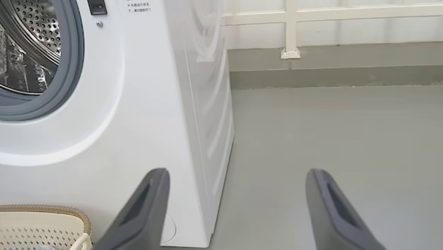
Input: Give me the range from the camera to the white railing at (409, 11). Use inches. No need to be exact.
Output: About 43 inches.
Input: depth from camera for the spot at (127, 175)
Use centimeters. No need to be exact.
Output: About 56 centimeters.
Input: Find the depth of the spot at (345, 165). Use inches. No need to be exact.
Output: About 33 inches.
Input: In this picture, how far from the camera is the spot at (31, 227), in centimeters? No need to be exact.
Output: About 62 centimeters.
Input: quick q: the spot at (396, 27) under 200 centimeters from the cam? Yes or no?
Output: Yes.
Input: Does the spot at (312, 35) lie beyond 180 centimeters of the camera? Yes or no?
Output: No.
